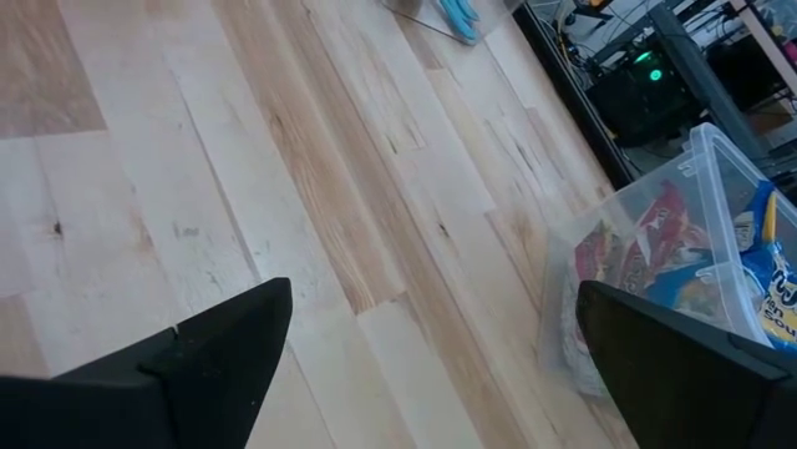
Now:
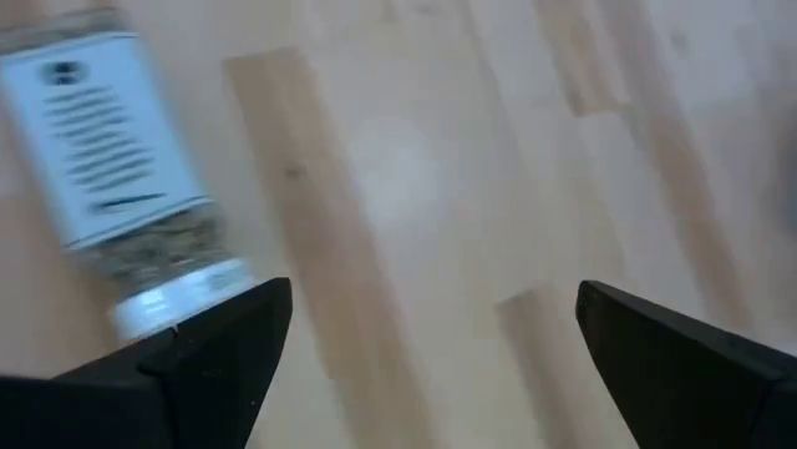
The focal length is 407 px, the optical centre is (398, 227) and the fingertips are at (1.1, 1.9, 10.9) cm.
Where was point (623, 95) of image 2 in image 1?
[399, 283]
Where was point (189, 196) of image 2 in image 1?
out of view
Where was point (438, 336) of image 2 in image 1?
out of view
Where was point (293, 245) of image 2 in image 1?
out of view
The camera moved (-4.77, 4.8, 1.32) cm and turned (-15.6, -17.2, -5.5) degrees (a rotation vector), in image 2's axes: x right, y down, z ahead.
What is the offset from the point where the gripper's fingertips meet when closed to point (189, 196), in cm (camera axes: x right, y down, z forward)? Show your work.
Same point in image 1: out of view, so can't triangulate
Estimated depth ~ 13.5 cm
Right of the camera = (x - centre x) * depth / focal length = (189 - 398) * 13.5 / 407 = -6.9 cm
Down from the camera = (y - centre y) * depth / focal length = (196 - 227) * 13.5 / 407 = -1.0 cm
From the fingertips = (right, down, depth) - fingertips = (-6.9, -1.0, 13.5) - (1.1, 1.9, 10.9) = (-8.0, -2.9, 2.6) cm
Between the fingers? no
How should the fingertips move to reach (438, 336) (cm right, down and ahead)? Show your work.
Same point in image 1: out of view, so can't triangulate
Estimated depth ~ 20.0 cm
Right of the camera = (x - centre x) * depth / focal length = (438 - 398) * 20.0 / 407 = 2.0 cm
Down from the camera = (y - centre y) * depth / focal length = (336 - 227) * 20.0 / 407 = 5.4 cm
From the fingertips = (right, down, depth) - fingertips = (2.0, 5.4, 20.0) - (1.1, 1.9, 10.9) = (0.9, 3.5, 9.1) cm
Between the fingers? no
